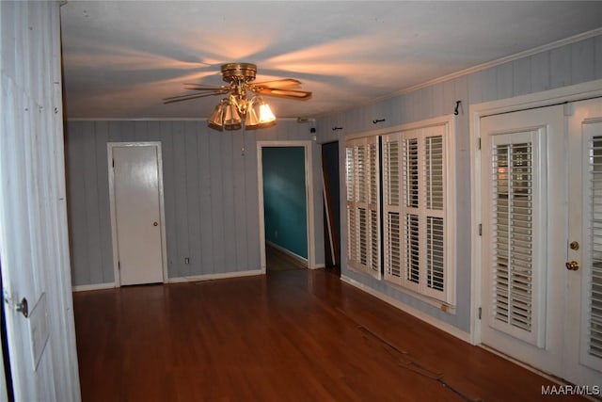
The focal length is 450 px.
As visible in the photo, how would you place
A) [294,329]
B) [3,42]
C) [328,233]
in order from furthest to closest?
[328,233] → [294,329] → [3,42]

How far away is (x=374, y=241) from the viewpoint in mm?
5289

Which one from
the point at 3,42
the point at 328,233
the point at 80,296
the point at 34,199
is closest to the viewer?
the point at 3,42

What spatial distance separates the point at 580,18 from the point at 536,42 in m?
0.47

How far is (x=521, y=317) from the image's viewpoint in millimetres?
3396

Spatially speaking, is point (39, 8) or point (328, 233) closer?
point (39, 8)

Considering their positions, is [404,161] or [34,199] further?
[404,161]

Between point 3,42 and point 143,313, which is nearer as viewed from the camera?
point 3,42

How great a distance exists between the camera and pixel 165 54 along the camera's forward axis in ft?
9.79

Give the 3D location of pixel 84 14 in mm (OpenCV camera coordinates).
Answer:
(-1066, -916, 2209)

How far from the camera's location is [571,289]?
3.03 metres

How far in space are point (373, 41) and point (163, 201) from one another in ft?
14.5

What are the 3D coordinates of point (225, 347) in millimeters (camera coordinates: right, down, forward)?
(-676, 1310, 4012)

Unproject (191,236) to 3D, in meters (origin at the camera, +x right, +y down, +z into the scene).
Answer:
(-1.60, 0.52, 6.58)

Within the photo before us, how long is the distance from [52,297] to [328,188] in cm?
563

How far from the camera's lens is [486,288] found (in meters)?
3.71

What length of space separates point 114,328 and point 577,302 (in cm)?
418

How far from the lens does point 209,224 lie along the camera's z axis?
6.64m

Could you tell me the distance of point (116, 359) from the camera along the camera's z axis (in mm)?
3850

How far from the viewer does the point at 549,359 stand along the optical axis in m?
3.22

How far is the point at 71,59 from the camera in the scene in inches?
120

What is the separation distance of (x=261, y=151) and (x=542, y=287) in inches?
178

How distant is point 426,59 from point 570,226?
61.0 inches
